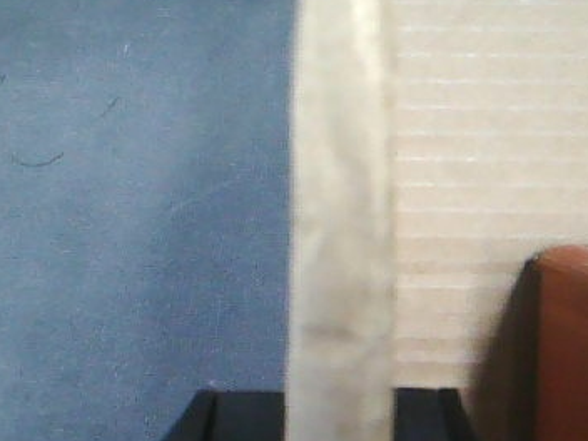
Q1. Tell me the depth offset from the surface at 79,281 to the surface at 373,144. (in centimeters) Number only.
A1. -50.0

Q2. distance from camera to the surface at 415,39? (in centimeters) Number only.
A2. 23.3

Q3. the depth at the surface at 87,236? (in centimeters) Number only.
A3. 59.2

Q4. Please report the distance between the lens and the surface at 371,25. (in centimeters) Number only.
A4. 6.8

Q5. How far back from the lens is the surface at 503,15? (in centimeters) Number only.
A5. 23.8

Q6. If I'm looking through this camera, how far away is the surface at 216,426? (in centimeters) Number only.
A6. 9.8

